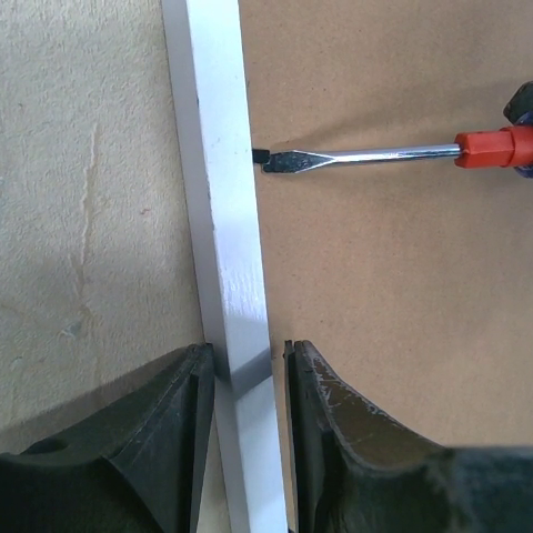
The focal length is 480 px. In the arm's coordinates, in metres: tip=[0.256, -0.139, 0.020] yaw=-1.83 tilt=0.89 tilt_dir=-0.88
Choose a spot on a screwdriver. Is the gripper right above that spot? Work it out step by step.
Screwdriver: pixel (532, 147)
Going straight down, the gripper lands at: (246, 349)
Error right in the image: about 0.072 m
Error up in the image: about 0.064 m
Image right, in the arm's axes = (cos(yaw), sin(yaw)) = (cos(-1.83), sin(-1.83)) = (-0.256, -0.967)
Image up, in the arm's axes = (-sin(yaw), cos(yaw)) = (0.967, -0.256)
Move = error right * image right + error up * image up = 0.072 * (-0.256, -0.967) + 0.064 * (0.967, -0.256) = (0.043, -0.086) m
New position = tip + move = (0.256, -0.139) + (0.043, -0.086) = (0.299, -0.225) m
Length of the move = sqrt(0.043^2 + (-0.086)^2) = 0.096 m
Lined up (within 0.02 m)? 0.096 >= 0.02, so no
